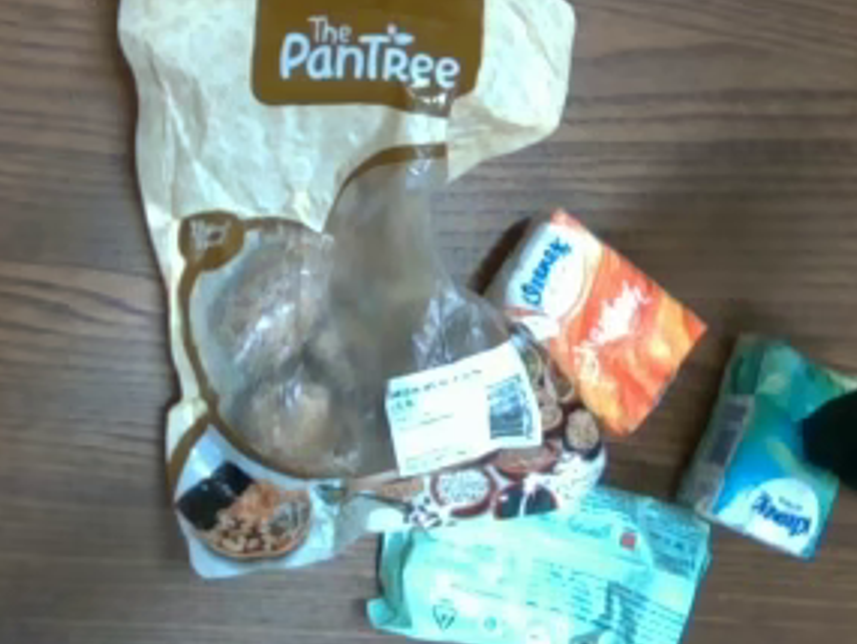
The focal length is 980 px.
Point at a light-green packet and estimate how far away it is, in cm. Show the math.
Location: (560, 585)
Edge pixels: (403, 531), (689, 613)
Apparent size = sqrt((689 - 403)^2 + (613 - 531)^2) = 298 px
Physical size: about 10.7 cm
Depth = focal length * physical size / apparent size = 980 * 10.7 / 298 = 35.2 cm
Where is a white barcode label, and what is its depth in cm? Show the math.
Location: (461, 407)
Edge pixels: (391, 426), (531, 392)
Apparent size = sqrt((531 - 391)^2 + (426 - 392)^2) = 144 px
Physical size: about 4.6 cm
Depth = focal length * physical size / apparent size = 980 * 4.6 / 144 = 31.3 cm
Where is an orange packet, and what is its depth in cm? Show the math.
Location: (614, 329)
Edge pixels: (510, 258), (667, 386)
Apparent size = sqrt((667 - 510)^2 + (386 - 258)^2) = 203 px
Physical size: about 7.6 cm
Depth = focal length * physical size / apparent size = 980 * 7.6 / 203 = 36.7 cm
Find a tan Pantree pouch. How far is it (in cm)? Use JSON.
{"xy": [347, 46], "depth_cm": 28.6}
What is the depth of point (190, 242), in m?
0.324
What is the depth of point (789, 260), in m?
0.403
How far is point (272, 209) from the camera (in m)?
0.315
